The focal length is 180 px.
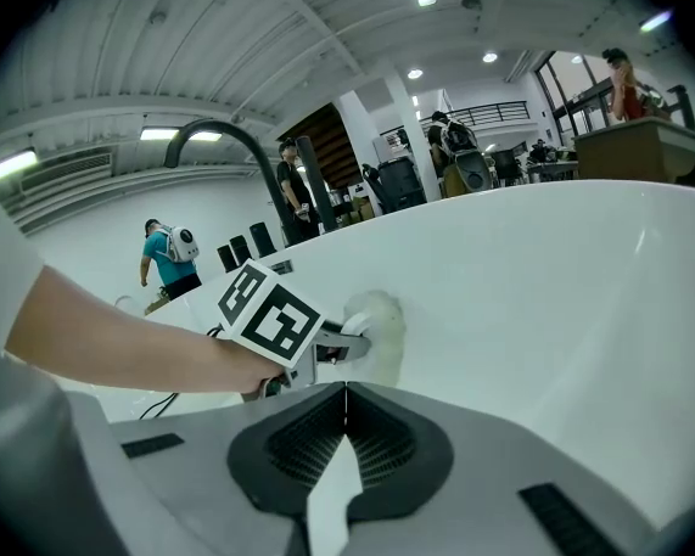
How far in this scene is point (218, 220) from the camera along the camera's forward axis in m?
3.186

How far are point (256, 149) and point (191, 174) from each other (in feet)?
12.126

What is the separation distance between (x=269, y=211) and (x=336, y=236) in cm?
480.1

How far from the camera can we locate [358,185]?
3.530m

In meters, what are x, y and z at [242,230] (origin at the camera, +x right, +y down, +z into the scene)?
(-2.251, -1.050, 3.653)

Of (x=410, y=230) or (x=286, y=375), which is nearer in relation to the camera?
(x=286, y=375)

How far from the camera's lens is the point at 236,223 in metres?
3.550

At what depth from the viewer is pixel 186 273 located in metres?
1.838

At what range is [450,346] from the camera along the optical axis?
270mm

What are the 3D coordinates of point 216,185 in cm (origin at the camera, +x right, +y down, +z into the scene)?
(-269.4, -195.1, 317.1)

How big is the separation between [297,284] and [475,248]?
1.090 ft

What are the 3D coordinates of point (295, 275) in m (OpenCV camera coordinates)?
(-0.111, -0.006, 0.386)

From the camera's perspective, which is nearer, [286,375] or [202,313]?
[286,375]

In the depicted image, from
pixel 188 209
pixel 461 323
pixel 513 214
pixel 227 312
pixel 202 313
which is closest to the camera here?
pixel 227 312

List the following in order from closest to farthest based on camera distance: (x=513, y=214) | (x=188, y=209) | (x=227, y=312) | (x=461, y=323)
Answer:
(x=227, y=312), (x=513, y=214), (x=461, y=323), (x=188, y=209)

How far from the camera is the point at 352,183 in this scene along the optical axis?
11.784 ft

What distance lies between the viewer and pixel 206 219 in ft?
9.733

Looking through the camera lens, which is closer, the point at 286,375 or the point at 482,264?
the point at 286,375

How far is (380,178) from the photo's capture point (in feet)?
9.437

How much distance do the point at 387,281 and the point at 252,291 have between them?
21.4cm

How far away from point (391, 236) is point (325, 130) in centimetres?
408.5

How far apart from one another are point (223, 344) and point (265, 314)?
0.072m

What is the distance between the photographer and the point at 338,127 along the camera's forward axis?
3101mm
